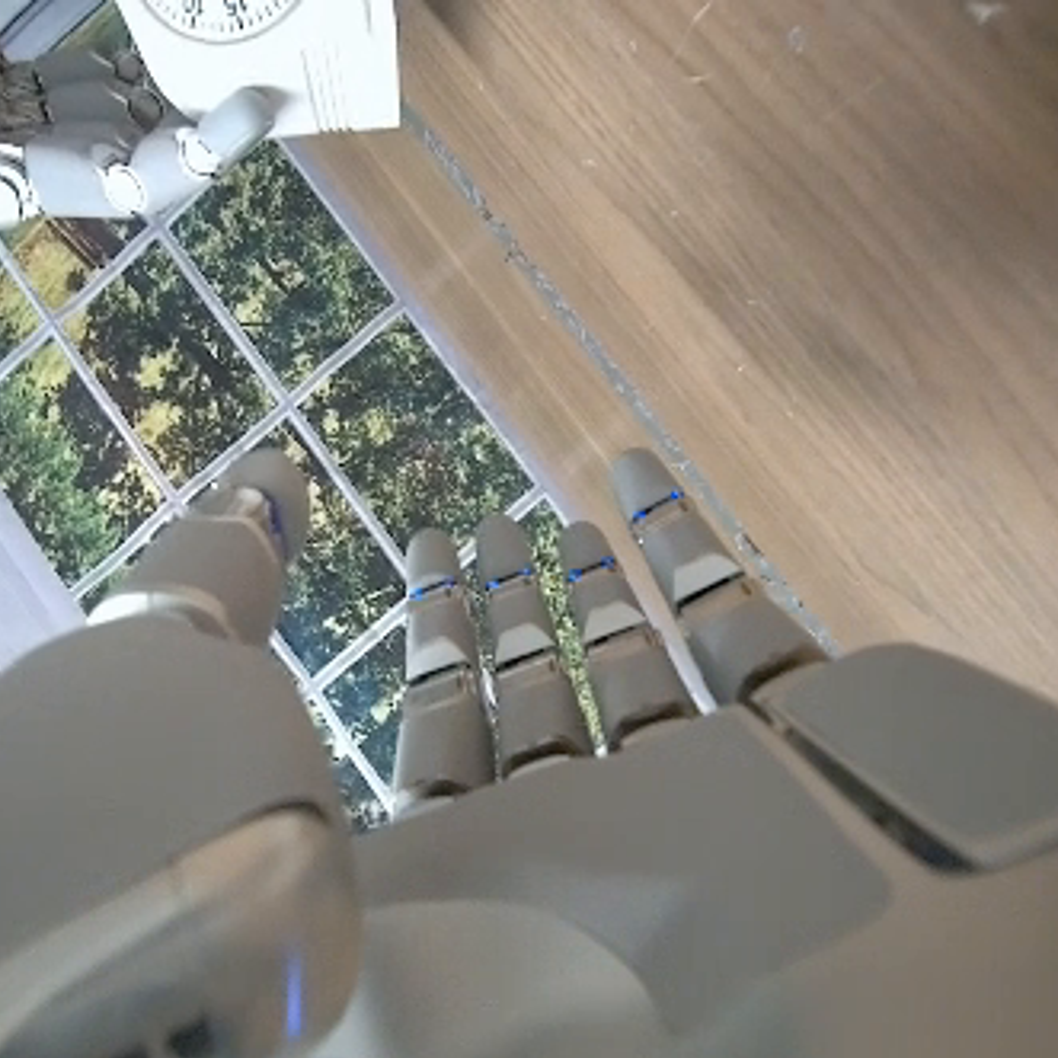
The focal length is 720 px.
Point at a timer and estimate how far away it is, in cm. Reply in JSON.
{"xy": [276, 49], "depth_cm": 23.6}
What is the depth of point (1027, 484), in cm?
16.6
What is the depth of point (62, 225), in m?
0.671
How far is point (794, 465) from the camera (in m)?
0.251
